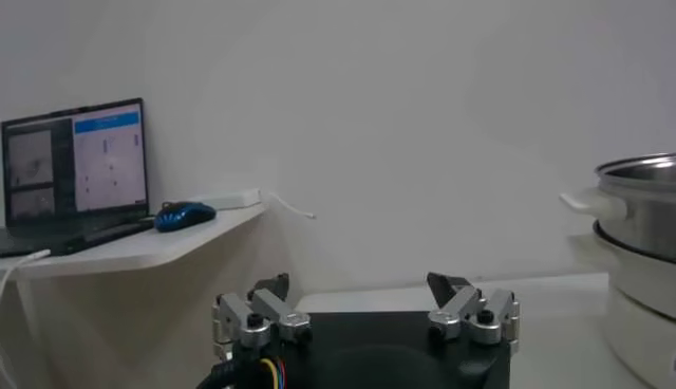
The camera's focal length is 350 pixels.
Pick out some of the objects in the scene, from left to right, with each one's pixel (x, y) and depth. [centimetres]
- black laptop: [75, 180], 70.3 cm
- blue computer mouse: [172, 217], 48.8 cm
- white power adapter: [248, 198], 62.9 cm
- metal steamer pot: [633, 203], 33.3 cm
- white electric cooking pot: [633, 203], 33.3 cm

